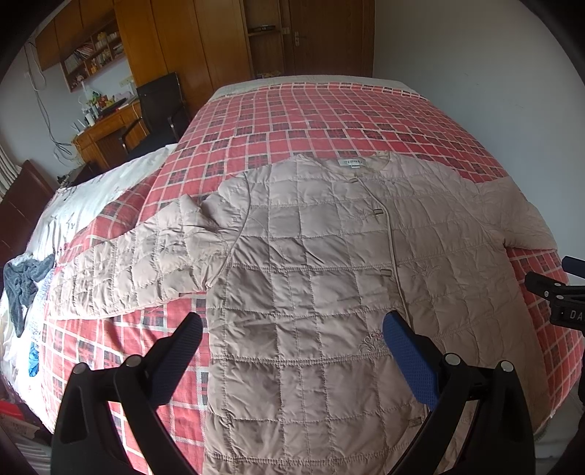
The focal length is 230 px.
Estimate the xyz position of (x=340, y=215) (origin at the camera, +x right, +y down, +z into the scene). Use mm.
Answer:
(73, -52, 334)

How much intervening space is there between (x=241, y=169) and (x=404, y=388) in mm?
465

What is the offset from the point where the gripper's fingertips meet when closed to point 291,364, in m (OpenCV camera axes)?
(-0.001, 0.088, 0.087)

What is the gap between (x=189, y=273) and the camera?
284 mm

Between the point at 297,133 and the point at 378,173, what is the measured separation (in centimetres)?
24.1

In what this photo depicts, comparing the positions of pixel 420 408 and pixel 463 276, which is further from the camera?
pixel 463 276

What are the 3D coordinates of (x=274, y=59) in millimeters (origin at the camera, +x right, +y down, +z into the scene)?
(-170, -1811, 1551)

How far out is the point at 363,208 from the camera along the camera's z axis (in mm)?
338

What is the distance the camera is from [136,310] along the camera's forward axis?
270 mm

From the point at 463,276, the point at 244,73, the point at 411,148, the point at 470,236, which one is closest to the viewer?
the point at 463,276

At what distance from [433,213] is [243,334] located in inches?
13.68

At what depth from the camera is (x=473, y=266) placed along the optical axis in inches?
10.39

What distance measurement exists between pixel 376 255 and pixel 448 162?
373mm

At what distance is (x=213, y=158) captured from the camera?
474mm

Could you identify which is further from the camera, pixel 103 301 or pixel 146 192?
pixel 146 192

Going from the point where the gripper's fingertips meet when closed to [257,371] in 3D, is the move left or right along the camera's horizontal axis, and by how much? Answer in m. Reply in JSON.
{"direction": "left", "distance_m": 0.037}

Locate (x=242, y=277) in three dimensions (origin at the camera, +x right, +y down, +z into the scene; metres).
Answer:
(-0.061, 0.034, 0.273)

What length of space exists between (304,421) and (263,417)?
0.043 m

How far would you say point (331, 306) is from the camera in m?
0.255

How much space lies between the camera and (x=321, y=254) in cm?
29.8

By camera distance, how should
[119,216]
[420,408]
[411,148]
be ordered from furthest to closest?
[411,148] → [119,216] → [420,408]

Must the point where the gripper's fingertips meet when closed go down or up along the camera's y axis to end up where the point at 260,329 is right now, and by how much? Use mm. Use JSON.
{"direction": "down", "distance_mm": 53}

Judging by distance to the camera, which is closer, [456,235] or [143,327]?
[143,327]

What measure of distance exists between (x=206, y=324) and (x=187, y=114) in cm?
201.3

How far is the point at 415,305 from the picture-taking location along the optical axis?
0.245 metres

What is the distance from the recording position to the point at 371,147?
0.454 metres

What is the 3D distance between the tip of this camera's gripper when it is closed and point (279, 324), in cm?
12.5
